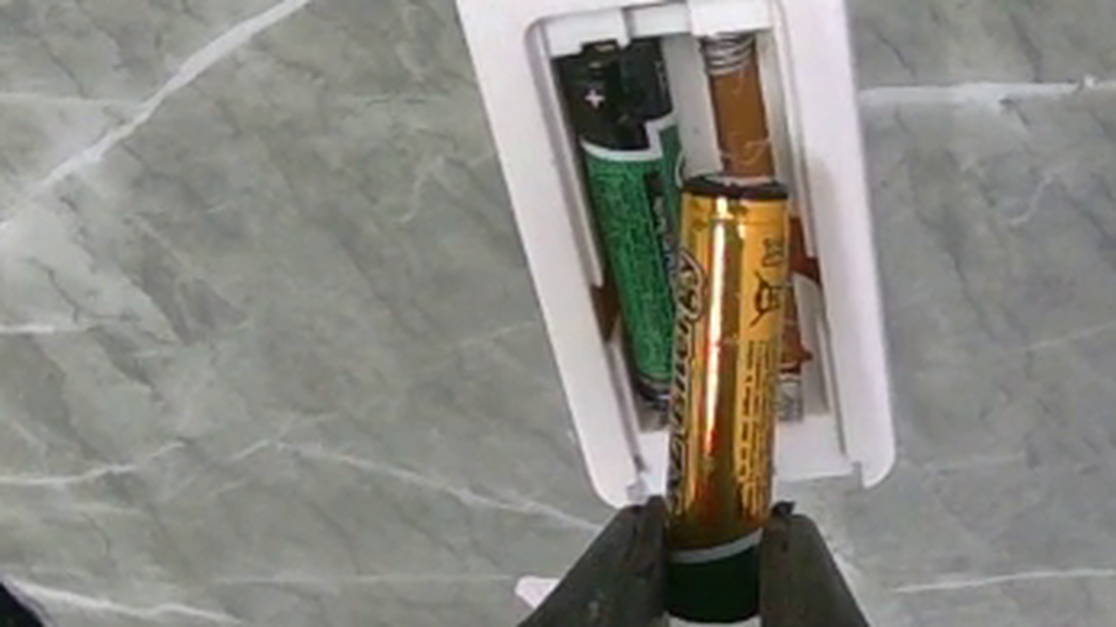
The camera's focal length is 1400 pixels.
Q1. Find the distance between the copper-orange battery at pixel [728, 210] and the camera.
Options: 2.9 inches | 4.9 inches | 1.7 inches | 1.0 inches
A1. 4.9 inches

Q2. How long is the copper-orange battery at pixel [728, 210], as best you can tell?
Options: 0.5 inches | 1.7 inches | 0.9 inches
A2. 1.7 inches

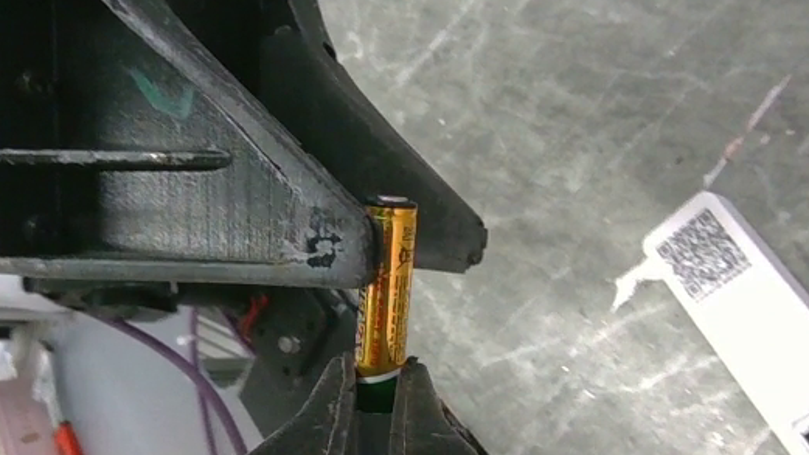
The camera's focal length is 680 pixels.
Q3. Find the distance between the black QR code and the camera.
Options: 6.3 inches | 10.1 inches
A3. 10.1 inches

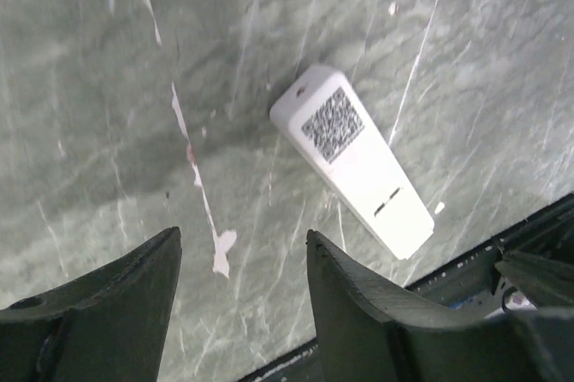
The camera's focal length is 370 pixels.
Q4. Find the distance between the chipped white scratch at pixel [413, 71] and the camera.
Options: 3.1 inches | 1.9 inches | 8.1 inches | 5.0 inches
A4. 8.1 inches

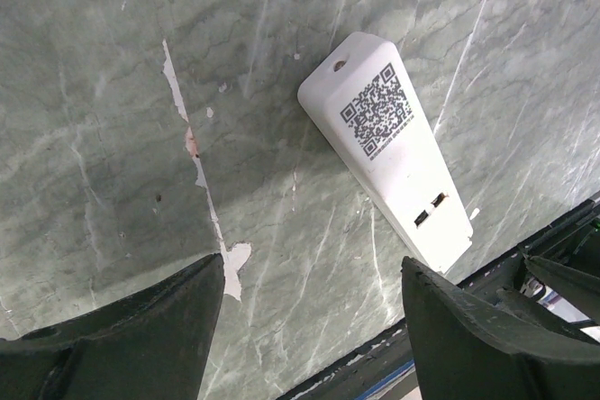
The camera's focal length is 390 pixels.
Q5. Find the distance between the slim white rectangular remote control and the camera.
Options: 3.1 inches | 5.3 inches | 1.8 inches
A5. 5.3 inches

